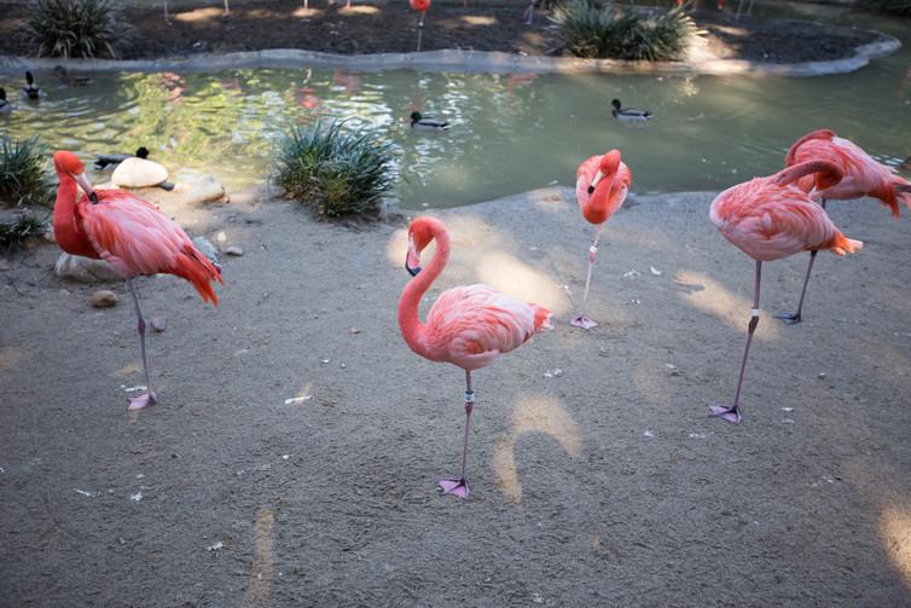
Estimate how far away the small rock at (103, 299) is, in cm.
477.0
